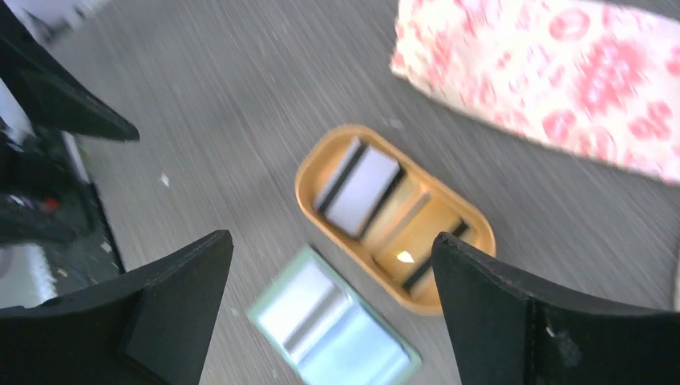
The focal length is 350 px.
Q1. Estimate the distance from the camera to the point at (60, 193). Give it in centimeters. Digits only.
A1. 46.9

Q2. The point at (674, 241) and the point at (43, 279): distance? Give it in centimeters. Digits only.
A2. 70.9

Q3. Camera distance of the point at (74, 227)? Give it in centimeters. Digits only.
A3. 46.2

